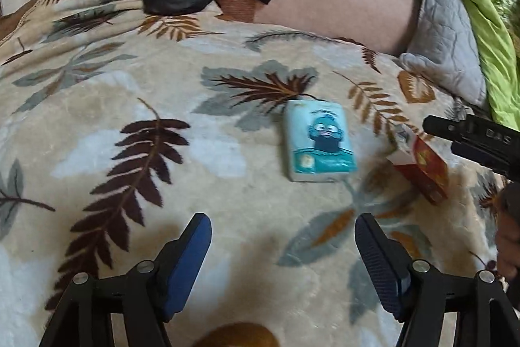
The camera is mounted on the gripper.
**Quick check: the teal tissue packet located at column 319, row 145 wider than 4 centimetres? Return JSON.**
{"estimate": true}

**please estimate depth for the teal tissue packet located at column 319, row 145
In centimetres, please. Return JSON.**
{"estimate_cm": 20.0}

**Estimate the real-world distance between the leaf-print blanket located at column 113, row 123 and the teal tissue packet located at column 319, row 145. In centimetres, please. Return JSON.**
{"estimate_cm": 18.0}

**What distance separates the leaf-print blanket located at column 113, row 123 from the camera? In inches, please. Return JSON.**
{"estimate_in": 6.9}

